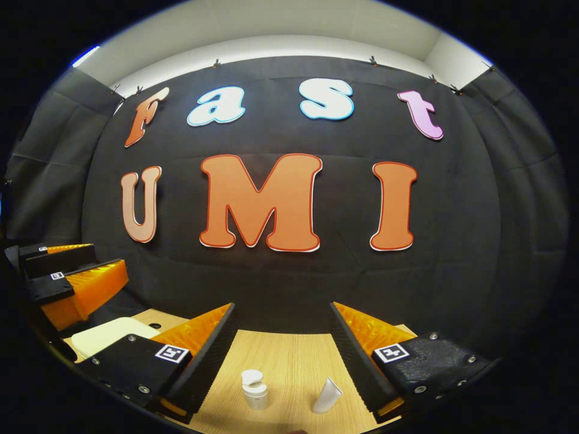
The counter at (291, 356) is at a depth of 17.4 inches.
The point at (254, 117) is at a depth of 21.0 inches.
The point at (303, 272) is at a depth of 21.4 inches.
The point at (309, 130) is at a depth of 20.7 inches.
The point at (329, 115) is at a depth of 20.5 inches.
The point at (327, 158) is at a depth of 20.7 inches.
